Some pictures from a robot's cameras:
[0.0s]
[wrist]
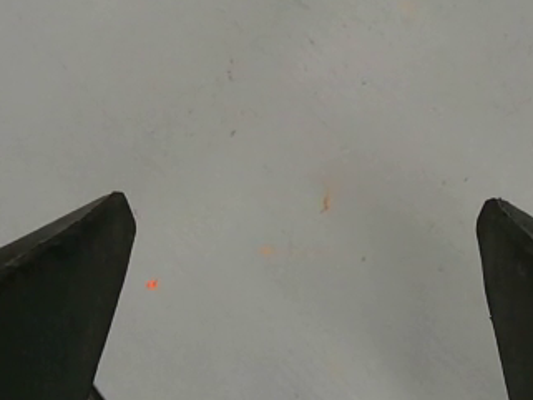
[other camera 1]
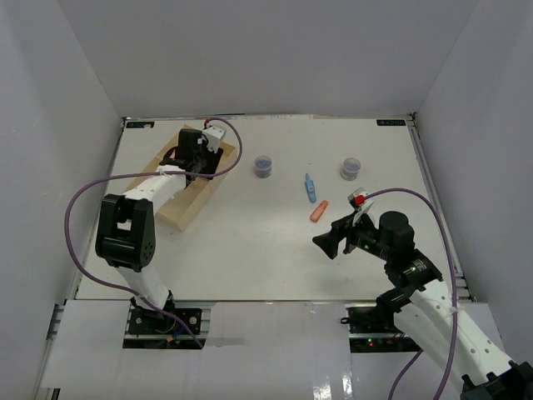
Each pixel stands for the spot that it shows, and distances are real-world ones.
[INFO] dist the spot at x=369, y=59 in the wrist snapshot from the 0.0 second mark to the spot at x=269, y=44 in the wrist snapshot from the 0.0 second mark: 57 millimeters
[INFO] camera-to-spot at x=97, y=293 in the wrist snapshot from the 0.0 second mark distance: 135 millimeters
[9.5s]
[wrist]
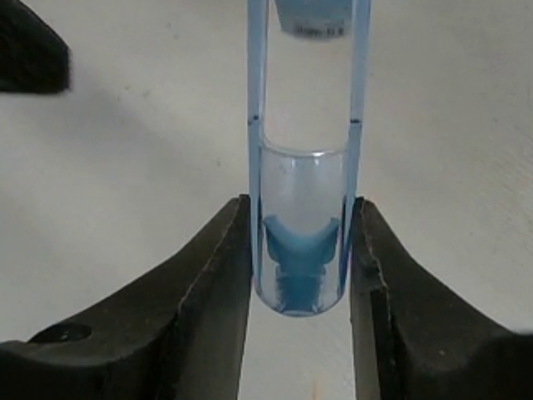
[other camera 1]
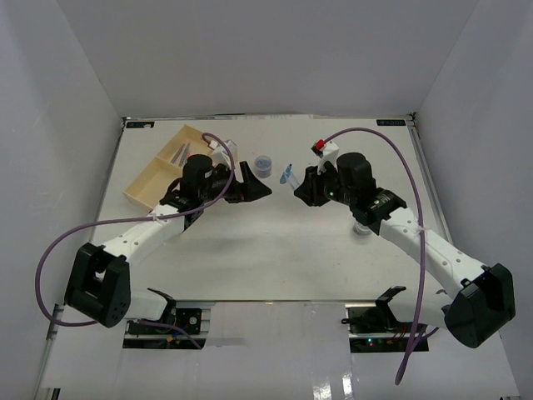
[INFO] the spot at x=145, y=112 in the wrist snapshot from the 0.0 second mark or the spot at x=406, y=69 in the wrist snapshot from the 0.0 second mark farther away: the spot at x=145, y=112 in the wrist snapshot from the 0.0 second mark
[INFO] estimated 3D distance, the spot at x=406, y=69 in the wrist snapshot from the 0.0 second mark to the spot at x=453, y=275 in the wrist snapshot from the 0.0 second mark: 103 millimeters
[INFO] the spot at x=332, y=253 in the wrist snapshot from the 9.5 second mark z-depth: 142 millimeters
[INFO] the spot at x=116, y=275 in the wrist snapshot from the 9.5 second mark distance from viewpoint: 396 millimeters
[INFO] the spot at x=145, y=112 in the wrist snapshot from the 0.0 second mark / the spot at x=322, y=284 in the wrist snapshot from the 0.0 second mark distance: 140 millimeters
